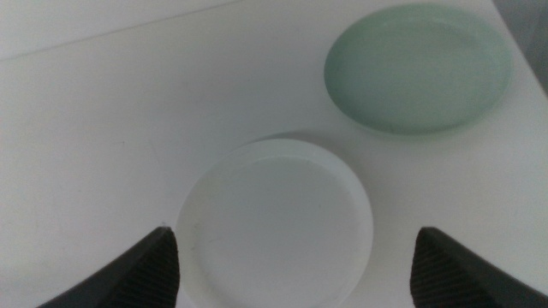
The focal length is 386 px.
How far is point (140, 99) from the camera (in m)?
0.498
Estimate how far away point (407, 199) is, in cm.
34.8
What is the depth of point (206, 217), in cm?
38.6
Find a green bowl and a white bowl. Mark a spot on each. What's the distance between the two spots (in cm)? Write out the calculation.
Green bowl: at (417, 66), depth ≈ 42.2 cm
White bowl: at (276, 224), depth ≈ 36.5 cm
Gap in the image plane ≈ 22.5 cm
Depth gap = 42.2 − 36.5 = 5.7 cm
Straight-line distance = √(gap in the image plane² + depth gap²) = √(22.5² + 5.7²) = 23.2 cm
